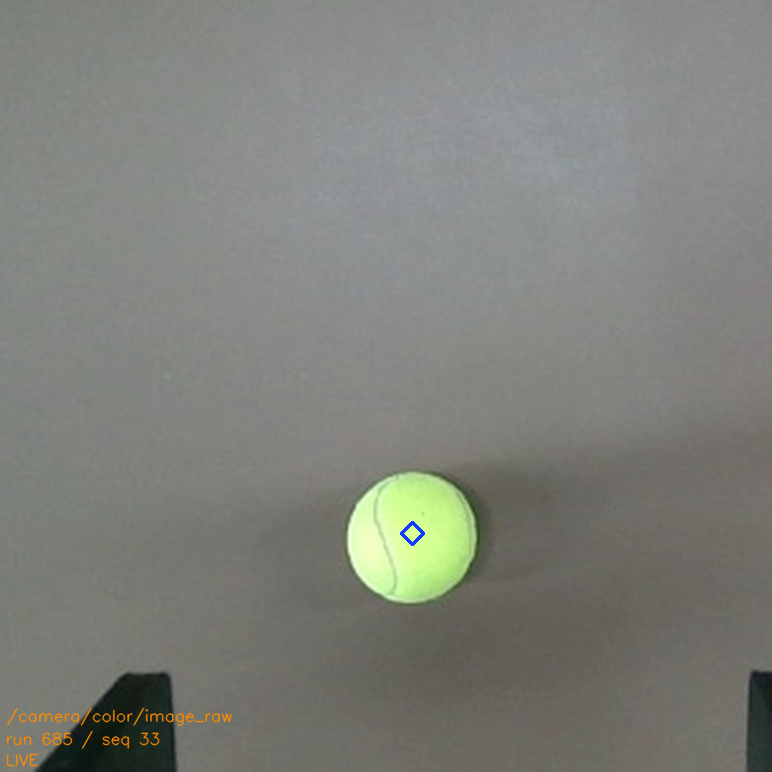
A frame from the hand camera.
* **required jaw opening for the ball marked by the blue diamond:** 7 cm
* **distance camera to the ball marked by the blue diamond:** 49 cm
